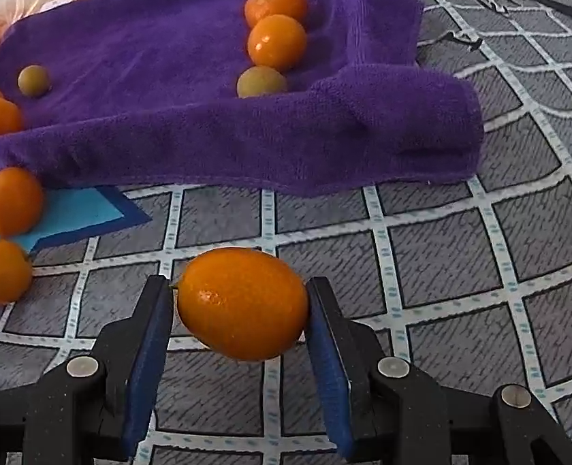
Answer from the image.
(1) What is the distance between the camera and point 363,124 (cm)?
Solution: Around 15.1 centimeters.
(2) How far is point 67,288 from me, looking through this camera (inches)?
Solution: It's about 6.7 inches away.
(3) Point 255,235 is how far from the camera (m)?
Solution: Depth: 0.167 meters.
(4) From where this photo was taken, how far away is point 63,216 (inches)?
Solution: 7.8 inches.
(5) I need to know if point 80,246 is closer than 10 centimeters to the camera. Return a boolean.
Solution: false
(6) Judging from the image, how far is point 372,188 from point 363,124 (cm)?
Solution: About 3.0 centimeters, straight-line.
